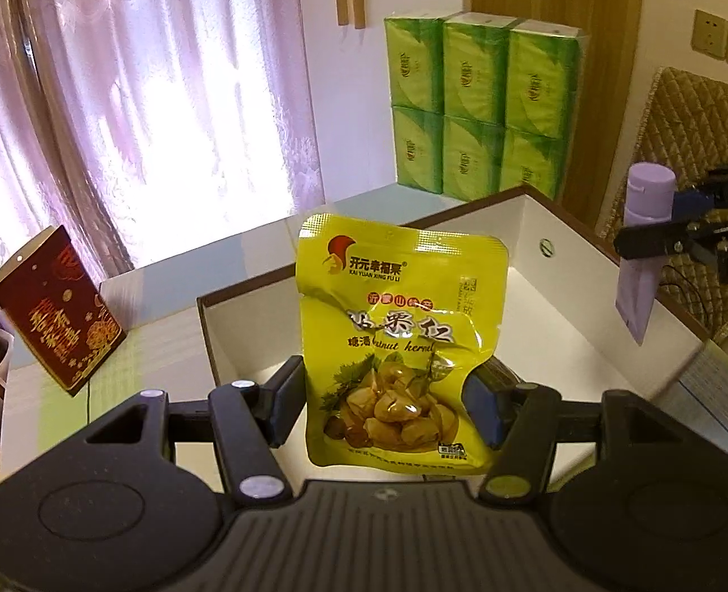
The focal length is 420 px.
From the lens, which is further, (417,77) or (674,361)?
(417,77)

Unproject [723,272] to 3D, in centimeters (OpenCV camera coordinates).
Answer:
(15.8, -0.7, 13.5)

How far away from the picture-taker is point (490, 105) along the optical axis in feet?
1.54

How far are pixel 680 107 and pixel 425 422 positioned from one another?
0.87 meters

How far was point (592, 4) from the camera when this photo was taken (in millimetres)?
552

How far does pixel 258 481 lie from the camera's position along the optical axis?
0.07 metres

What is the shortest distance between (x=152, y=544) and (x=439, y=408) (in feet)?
0.37

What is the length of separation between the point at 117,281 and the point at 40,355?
0.676 feet

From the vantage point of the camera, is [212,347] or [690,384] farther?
[690,384]

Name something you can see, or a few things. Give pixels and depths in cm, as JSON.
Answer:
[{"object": "tube", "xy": [640, 288], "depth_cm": 20.8}, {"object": "yellow snack pouch", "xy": [399, 339], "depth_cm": 15.0}, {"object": "checked tablecloth", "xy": [151, 339], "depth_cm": 44.4}, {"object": "dark red carton", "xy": [58, 308], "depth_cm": 34.0}, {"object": "brown box", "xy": [580, 232], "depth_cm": 35.7}]

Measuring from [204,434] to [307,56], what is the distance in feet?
4.33

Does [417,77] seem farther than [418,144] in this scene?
No

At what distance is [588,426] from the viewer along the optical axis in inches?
3.34

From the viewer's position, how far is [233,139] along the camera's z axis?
1275mm

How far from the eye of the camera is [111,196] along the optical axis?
1146 mm

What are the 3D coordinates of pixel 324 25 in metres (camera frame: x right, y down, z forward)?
(-0.114, -0.713, 0.947)

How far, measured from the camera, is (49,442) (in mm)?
341

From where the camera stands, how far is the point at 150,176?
1231 mm
